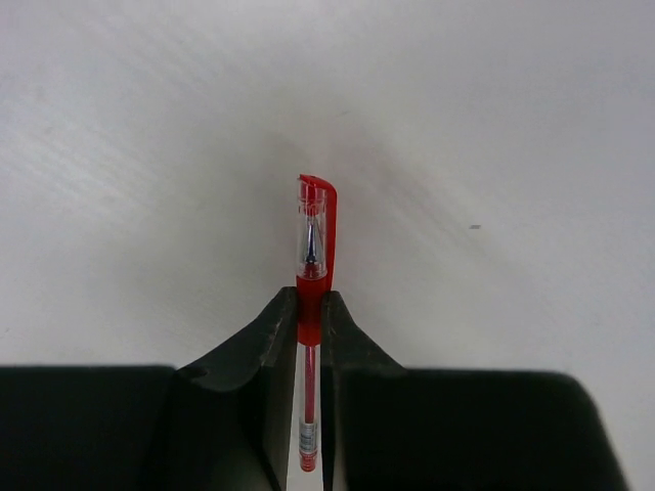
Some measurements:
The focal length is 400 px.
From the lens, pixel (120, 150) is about 5.2 in away.
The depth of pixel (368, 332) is 7.0 in.
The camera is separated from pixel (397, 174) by 5.8 in.
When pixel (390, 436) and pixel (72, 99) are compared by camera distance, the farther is pixel (72, 99).
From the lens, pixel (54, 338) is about 6.3 in away.
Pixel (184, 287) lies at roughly 6.2 in from the camera.
